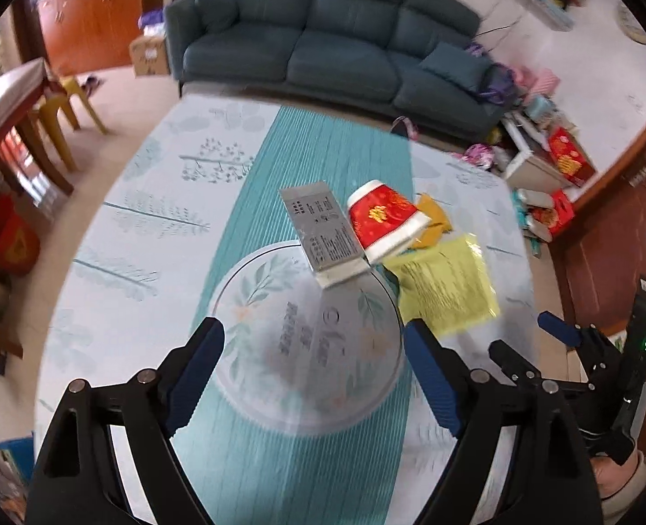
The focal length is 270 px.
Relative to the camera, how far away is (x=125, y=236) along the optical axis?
26.8 cm

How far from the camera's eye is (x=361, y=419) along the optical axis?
0.794 feet

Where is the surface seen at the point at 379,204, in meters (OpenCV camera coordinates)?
(0.064, -0.064, 0.295)

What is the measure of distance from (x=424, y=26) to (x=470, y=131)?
2.867 ft

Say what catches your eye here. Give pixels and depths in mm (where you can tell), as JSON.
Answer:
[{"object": "orange-gold wrapper", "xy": [433, 219]}, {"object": "red paper cup", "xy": [384, 216], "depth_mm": 291}, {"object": "yellow printed sheet", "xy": [447, 287], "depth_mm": 306}, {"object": "blue-grey sofa", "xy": [322, 26], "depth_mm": 1346}, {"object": "grey foil packet", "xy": [324, 237], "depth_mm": 296}, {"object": "table", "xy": [155, 214], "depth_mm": 289}]

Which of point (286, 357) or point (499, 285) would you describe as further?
point (499, 285)

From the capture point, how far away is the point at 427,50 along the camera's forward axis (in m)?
1.405

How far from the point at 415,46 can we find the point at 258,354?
212.7cm

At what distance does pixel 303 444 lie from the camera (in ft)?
0.730

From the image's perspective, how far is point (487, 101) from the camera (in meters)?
1.281

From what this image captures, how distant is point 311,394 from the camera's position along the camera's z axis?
24.5cm

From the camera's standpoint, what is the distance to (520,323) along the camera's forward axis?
332mm

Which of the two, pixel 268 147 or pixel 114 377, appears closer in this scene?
pixel 114 377

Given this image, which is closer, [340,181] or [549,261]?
[340,181]

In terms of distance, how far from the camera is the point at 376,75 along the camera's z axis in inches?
47.48

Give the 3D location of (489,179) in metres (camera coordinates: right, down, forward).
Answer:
(0.341, -0.164, 0.458)

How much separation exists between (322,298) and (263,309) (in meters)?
0.063

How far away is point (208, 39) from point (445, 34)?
1645 millimetres
